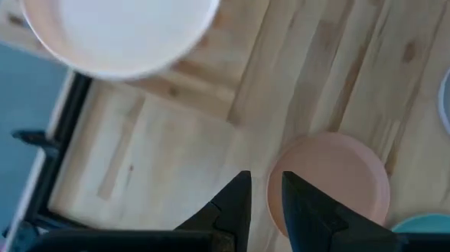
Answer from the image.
Q: Is the pale pink plate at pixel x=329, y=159 still farther away than 14cm along the line the tool tip is pointing? Reply YES or NO.
A: YES.
Q: Would the gripper have to move left or right to meet the pale pink plate?
A: Right.
